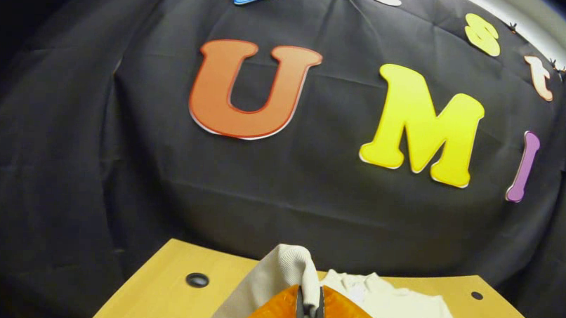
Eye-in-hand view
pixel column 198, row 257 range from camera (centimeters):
46.0
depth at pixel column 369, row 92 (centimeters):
47.9
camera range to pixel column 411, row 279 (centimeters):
47.7
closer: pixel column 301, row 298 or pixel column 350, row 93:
pixel column 301, row 298
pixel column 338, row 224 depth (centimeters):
49.8
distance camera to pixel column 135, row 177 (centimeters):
52.9
